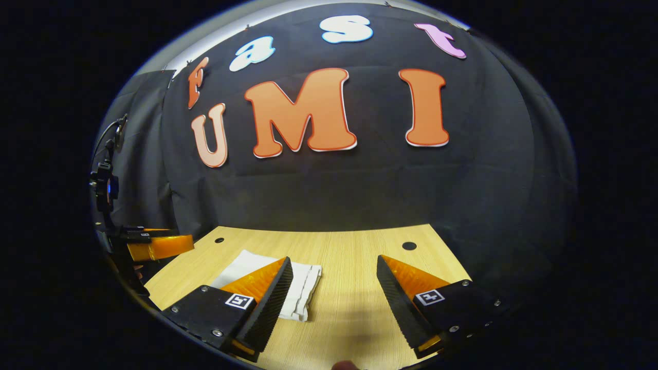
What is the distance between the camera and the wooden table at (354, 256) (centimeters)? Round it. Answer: 50 centimeters
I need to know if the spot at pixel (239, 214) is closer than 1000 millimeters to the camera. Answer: yes
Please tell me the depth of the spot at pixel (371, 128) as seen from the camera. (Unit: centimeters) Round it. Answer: 45 centimeters
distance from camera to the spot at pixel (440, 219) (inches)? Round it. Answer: 22 inches
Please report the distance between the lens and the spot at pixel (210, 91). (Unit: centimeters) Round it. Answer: 46 centimeters
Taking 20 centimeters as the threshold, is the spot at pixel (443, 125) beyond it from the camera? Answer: yes
